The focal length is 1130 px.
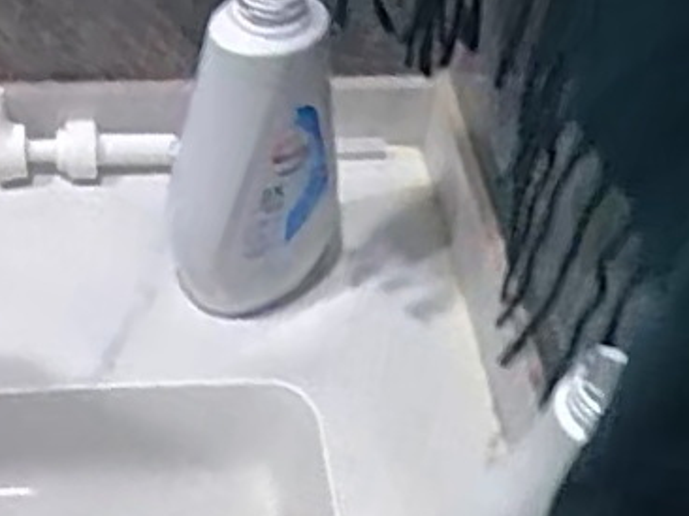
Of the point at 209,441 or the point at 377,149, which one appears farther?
the point at 377,149

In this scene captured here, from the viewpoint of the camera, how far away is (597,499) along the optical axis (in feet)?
1.058

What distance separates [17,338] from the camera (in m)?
0.629

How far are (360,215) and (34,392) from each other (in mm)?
232

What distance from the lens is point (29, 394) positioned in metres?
0.588

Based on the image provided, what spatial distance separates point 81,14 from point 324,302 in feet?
0.707

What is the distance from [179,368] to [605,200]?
0.298 m

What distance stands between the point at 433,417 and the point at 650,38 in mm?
309

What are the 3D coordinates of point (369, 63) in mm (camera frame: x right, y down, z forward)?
(14, -117, 688)

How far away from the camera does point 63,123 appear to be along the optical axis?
67.1cm

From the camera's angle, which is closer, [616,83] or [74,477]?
[616,83]

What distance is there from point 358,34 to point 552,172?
0.275m

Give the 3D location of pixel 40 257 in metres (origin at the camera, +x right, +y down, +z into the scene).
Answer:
(-0.181, -0.001, 0.659)

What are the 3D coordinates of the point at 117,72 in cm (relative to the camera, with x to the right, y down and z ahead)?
(-13.6, -11.1, 66.9)

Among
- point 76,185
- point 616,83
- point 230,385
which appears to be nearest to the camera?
point 616,83

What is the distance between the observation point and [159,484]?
61.7 cm

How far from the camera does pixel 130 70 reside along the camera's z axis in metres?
0.668

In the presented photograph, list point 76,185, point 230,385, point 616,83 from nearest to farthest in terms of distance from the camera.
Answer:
point 616,83 → point 230,385 → point 76,185

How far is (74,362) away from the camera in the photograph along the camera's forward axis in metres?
0.613

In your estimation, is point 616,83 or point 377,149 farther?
point 377,149

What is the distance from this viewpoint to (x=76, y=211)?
673 millimetres

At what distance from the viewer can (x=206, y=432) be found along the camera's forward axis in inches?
24.01

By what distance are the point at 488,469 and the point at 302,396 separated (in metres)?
0.105
